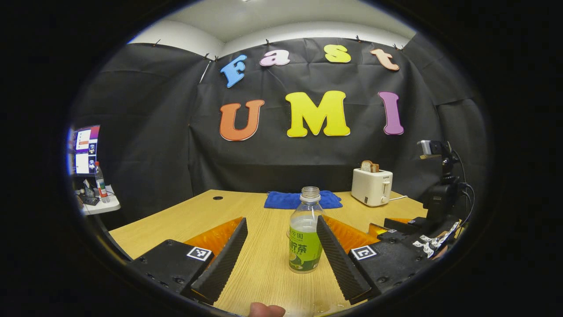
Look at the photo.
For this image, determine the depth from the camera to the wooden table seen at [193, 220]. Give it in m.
0.36 m

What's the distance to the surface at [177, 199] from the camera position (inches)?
25 in

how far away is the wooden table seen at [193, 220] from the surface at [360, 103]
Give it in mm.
988 mm

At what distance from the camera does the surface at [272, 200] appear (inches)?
23 in

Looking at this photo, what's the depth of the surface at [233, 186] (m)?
0.76 m

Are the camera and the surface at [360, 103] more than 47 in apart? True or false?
false

